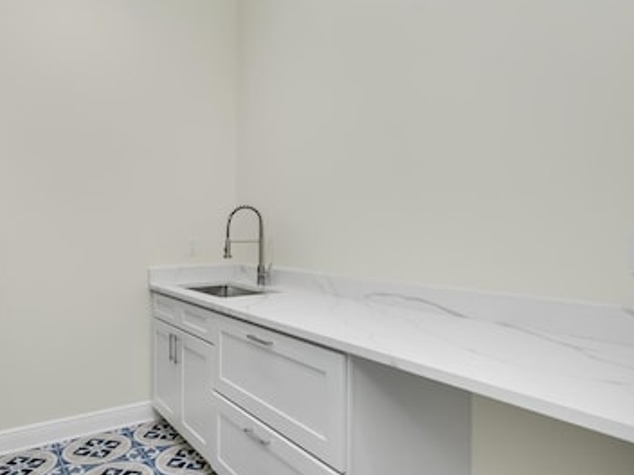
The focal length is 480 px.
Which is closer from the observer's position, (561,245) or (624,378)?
(624,378)

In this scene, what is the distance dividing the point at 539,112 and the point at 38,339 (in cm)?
246

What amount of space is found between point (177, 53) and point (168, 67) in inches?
4.6

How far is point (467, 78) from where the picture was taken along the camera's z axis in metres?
1.78

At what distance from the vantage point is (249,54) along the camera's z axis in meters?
2.94

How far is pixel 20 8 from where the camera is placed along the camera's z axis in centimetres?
224

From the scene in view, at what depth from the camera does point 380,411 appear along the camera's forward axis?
56.8 inches

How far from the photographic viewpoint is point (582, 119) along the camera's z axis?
4.91ft

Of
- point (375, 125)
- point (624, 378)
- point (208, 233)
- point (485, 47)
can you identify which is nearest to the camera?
point (624, 378)

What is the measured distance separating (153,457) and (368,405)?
141 cm

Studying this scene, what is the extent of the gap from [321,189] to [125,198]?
1.13 metres

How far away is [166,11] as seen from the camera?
2744mm

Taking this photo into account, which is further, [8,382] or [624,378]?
[8,382]

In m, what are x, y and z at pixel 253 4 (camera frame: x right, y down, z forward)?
(-0.42, -1.46, 2.91)

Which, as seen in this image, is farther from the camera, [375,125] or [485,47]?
[375,125]

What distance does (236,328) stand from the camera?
1837mm

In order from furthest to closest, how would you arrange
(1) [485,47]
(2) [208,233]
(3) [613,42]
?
(2) [208,233]
(1) [485,47]
(3) [613,42]

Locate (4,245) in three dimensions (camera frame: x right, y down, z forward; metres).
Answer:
(-1.61, 0.04, 2.22)

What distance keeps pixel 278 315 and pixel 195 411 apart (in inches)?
32.6

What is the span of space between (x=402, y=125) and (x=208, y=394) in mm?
1416

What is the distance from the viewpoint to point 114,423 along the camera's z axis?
8.40ft

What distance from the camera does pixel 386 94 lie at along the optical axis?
2073 millimetres

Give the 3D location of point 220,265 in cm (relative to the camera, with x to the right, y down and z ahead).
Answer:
(-63, 17, 296)
